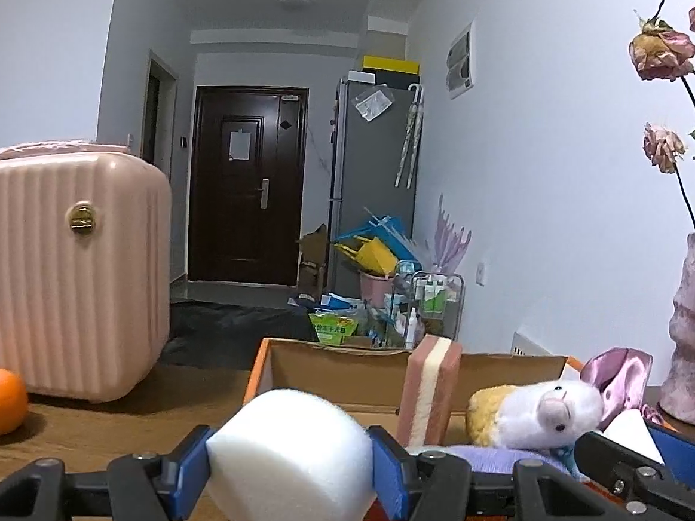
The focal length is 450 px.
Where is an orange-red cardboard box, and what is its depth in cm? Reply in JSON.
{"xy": [261, 364], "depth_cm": 36.0}
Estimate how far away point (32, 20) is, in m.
2.077
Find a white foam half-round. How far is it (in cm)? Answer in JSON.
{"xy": [288, 471], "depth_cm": 12.2}
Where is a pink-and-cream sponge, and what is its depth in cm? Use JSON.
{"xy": [428, 400], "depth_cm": 30.6}
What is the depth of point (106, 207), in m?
0.346
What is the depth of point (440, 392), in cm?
30.4
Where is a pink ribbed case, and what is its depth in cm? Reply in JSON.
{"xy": [31, 280], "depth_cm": 36.1}
